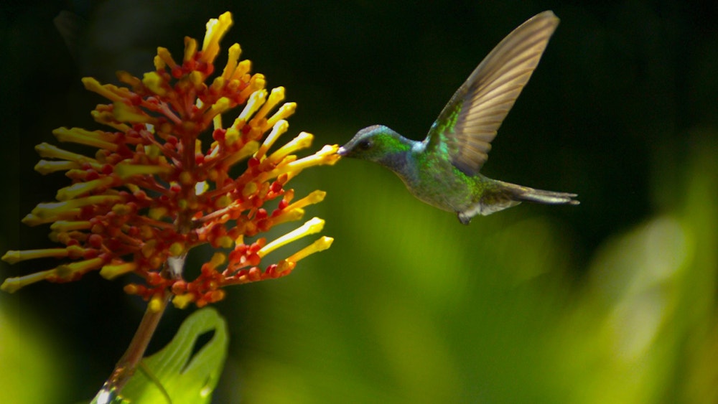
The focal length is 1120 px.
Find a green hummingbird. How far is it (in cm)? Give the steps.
Position in the image: (467, 133)
Edges: (415, 196), (557, 19)
Span in the image = √((557 - 415)² + (196 - 19)²) = 227 px
Actual span ≈ 6.8 cm
Depth = focal length × actual span / span in the image = 1120 × 6.8 / 227 = 33.6 cm
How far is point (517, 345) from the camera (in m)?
0.414
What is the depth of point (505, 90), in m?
0.334
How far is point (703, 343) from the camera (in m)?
0.470
